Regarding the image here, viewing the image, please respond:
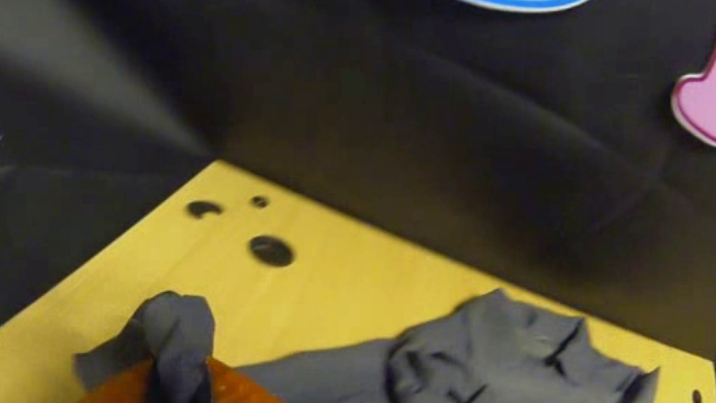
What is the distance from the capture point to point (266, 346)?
0.374m

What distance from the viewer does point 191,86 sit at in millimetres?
478

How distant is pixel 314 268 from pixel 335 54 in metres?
0.257

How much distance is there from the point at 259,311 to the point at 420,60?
0.304 m

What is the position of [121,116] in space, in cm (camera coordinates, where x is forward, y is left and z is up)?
(49.5, 29.4, 12.4)

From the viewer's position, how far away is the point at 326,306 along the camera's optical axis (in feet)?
1.467

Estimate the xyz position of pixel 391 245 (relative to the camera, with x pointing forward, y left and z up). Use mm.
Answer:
(575, -45, -63)

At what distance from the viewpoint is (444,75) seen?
399 millimetres

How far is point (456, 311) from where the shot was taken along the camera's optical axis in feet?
1.636

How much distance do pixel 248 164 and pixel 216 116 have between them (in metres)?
0.088

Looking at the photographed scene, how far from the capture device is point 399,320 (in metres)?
0.466

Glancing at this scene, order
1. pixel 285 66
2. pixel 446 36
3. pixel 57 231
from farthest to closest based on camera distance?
pixel 57 231, pixel 285 66, pixel 446 36

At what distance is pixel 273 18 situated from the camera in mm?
392

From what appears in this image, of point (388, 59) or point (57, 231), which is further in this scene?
point (57, 231)

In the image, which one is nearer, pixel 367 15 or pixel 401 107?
pixel 367 15

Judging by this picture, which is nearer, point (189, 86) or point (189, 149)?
point (189, 86)

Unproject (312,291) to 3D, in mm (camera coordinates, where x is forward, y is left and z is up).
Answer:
(458, 44, -106)

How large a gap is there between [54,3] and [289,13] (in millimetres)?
296

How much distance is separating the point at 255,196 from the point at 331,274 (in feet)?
0.526

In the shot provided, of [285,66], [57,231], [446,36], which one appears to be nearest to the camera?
[446,36]

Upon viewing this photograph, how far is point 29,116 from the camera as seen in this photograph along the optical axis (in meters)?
0.430

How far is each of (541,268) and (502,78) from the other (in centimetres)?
27.2

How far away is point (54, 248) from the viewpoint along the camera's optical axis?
1.746 ft
